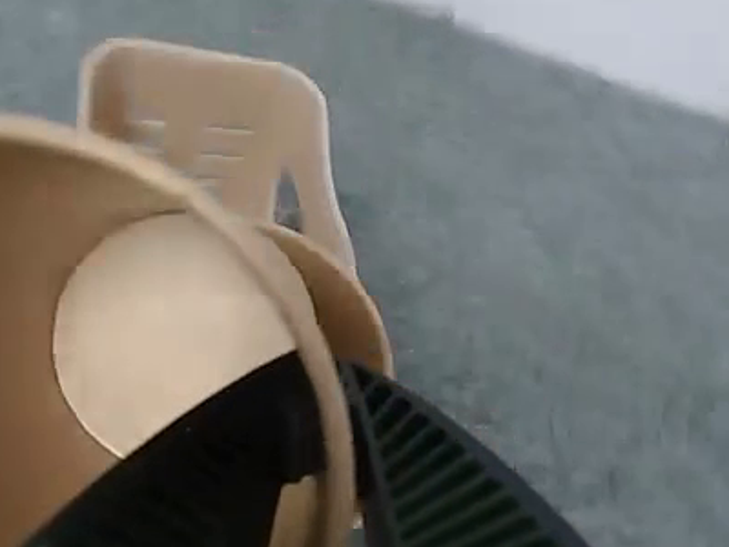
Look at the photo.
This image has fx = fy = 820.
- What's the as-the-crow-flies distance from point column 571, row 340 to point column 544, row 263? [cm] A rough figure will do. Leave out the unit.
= 5
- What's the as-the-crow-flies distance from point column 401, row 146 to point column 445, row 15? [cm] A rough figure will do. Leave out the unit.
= 13
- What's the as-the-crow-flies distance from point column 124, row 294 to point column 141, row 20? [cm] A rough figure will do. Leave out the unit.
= 33
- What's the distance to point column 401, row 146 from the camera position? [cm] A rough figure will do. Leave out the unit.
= 48
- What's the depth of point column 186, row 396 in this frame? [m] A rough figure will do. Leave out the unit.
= 0.18
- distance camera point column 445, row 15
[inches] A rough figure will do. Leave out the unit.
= 22
